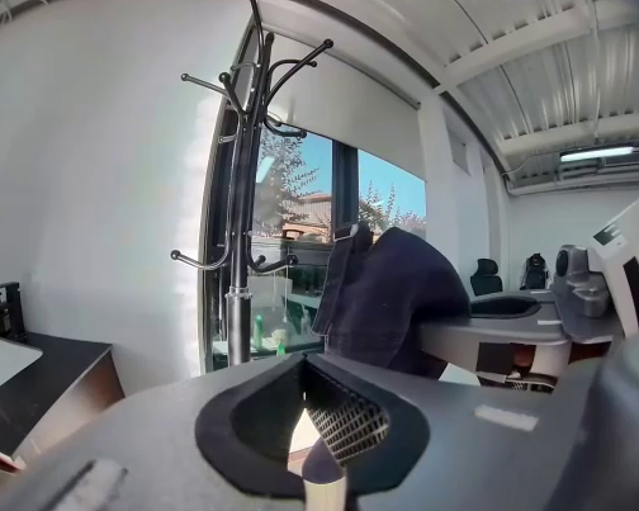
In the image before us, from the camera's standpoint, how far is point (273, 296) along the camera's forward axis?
983 mm

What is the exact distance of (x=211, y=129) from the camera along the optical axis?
0.526 metres

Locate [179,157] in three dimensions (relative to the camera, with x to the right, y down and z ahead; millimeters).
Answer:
(-436, -319, 480)

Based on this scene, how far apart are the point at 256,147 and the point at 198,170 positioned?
0.297 meters

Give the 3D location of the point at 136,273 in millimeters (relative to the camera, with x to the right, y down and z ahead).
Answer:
(-539, 48, 419)

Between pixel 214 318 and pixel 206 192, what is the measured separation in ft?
2.182

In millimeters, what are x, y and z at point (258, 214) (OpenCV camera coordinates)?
(-297, -201, 891)

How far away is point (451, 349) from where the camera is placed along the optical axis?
0.335ft

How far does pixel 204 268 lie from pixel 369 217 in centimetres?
106.9

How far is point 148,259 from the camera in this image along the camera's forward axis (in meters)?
0.441

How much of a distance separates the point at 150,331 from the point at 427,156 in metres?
2.106

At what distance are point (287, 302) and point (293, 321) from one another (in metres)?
0.129

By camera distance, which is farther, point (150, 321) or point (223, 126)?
point (223, 126)

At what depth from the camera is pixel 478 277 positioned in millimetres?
1697

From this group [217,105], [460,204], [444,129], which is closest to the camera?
[217,105]

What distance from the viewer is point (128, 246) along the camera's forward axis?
408mm

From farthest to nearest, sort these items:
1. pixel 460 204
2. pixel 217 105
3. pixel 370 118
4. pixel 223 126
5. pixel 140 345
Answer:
pixel 460 204 > pixel 370 118 > pixel 223 126 > pixel 217 105 > pixel 140 345

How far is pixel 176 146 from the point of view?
1.554ft

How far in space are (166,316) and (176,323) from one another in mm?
40

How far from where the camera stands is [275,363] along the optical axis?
0.087m

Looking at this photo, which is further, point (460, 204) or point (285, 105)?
point (460, 204)

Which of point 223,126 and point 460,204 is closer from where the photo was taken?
point 223,126

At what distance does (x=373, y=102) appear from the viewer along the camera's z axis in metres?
1.173
